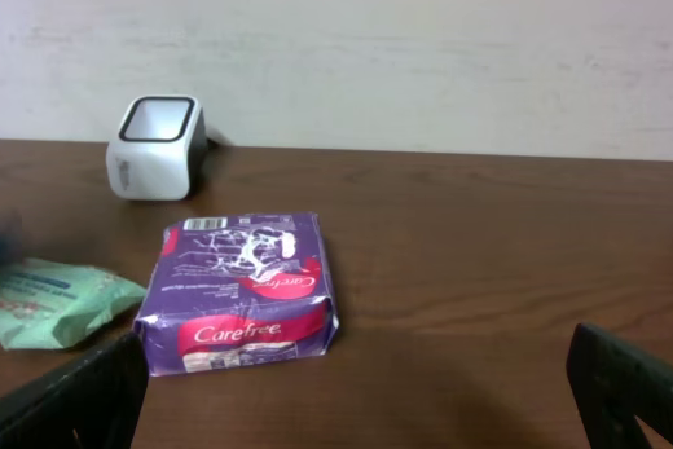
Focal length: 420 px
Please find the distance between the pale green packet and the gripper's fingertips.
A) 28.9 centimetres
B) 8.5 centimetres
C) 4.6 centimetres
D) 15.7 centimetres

A

